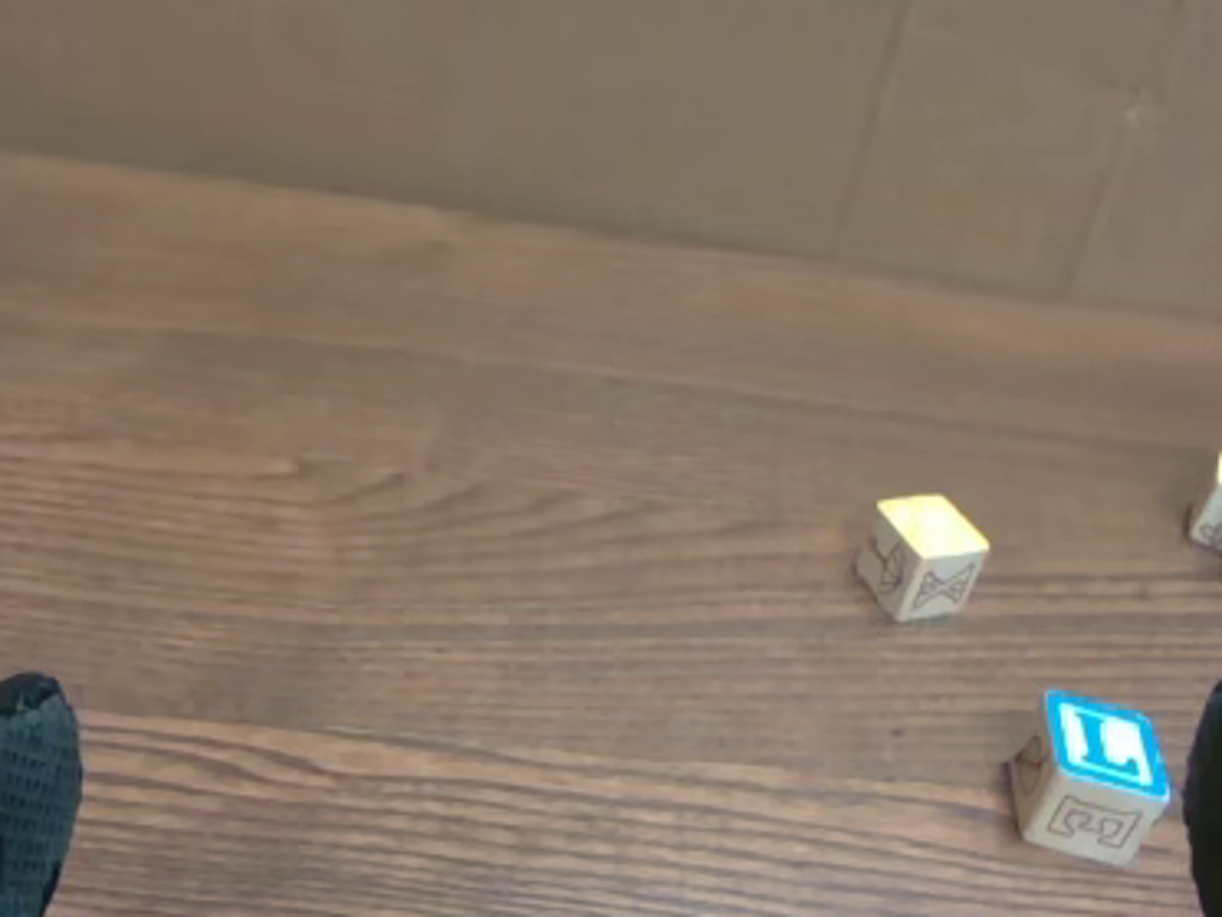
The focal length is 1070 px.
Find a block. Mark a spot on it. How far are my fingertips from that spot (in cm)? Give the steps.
Where the fingertips would meet: at (608, 736), depth ≈ 9.5 cm
Block: at (1085, 770), depth ≈ 28.7 cm
Forward = object depth − fingertip depth = 28.7 − 9.5 = 19.2 cm
Right of the fingertips ≈ 12.7 cm
Down from the fingertips ≈ 7.8 cm
Straight-line distance = √(forward² + right² + down²) = √(19.2² + 12.7² + 7.8²) = 24.3 cm
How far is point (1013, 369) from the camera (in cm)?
55.3
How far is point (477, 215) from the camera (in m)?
0.612
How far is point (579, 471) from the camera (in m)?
0.419
